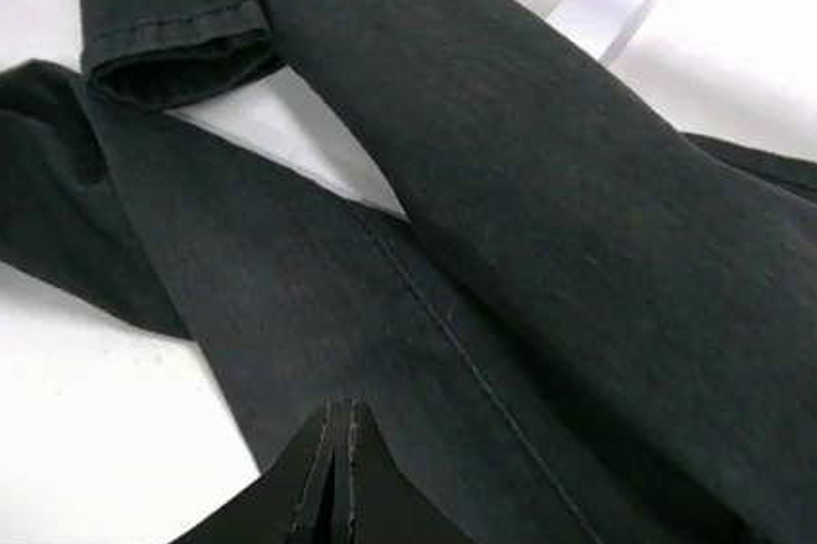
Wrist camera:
- fingertips → the leg seen at x=558, y=185: 0.135 m
